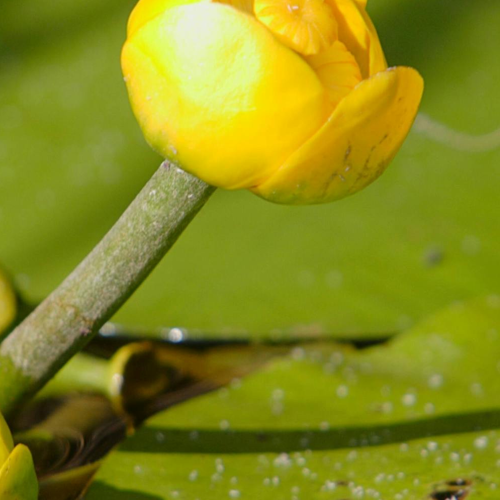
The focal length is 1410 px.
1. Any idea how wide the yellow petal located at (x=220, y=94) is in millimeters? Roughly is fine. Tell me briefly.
Looks like 26mm.
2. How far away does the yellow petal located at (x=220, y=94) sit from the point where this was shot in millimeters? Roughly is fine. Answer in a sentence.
The camera is 179mm from the yellow petal located at (x=220, y=94).
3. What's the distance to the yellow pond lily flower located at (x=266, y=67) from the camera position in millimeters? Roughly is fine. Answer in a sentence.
The depth is 178mm.
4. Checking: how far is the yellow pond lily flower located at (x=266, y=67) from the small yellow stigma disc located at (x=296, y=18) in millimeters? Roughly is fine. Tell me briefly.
10mm
